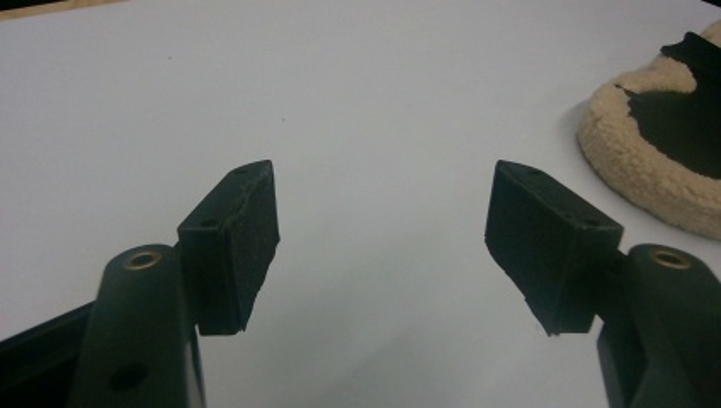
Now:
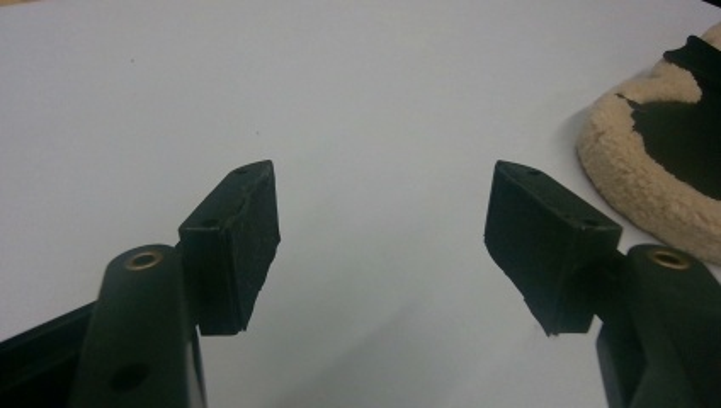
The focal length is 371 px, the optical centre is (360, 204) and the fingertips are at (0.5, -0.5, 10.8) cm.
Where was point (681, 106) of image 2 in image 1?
[676, 95]
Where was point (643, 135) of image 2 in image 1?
[638, 120]
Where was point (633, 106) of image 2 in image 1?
[630, 95]
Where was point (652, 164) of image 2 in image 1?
[645, 144]
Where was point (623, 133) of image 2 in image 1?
[618, 118]
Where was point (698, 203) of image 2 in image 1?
[686, 178]
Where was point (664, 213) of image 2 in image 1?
[656, 189]
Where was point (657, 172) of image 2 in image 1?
[649, 152]
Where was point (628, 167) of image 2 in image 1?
[622, 147]
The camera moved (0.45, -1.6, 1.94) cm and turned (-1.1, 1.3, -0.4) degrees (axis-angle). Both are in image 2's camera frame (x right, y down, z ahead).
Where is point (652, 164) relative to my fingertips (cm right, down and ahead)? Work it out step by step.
Same point in image 1: (645, 144)
Lens distortion: small
With the camera's turn undone = (645, 144) rotated by (1.1, -1.3, 0.4) degrees = (633, 140)
Parallax in y = 140 - 164 = -24 px
Pixels from centre = 140 - 204 = -64 px
Depth = (focal length * move down - pixels from centre * move ahead) / parallax = (371 * (-1.6) - (-64) * 1.94) / (-24) = (-593.6 - (-124.16)) / (-24) = -469.44 / (-24) = 19.6 cm
Right of the camera ≈ 15.6 cm
Down from the camera ≈ -2.2 cm
Offset = (right, down, depth) - fingertips = (15.6, -2.2, 19.6) - (0.5, -0.5, 10.8) = (15.1, -1.7, 8.8) cm
If I closed now, would that point be between the fingertips? no
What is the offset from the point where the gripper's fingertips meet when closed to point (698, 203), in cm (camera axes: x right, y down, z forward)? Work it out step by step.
Same point in image 1: (686, 178)
Lens distortion: small
With the camera's turn undone = (686, 178) rotated by (1.1, -1.3, 0.4) degrees = (672, 174)
Parallax in y = 174 - 203 = -29 px
Pixels from centre = 174 - 204 = -30 px
Depth = (focal length * move down - pixels from centre * move ahead) / parallax = (371 * (-1.6) - (-30) * 1.94) / (-29) = (-593.6 - (-58.2)) / (-29) = -535.4 / (-29) = 18.5 cm
Right of the camera ≈ 17.0 cm
Down from the camera ≈ -0.1 cm
Offset = (right, down, depth) - fingertips = (17.0, -0.1, 18.5) - (0.5, -0.5, 10.8) = (16.5, 0.4, 7.7) cm
If I closed now, would that point be between the fingertips? no
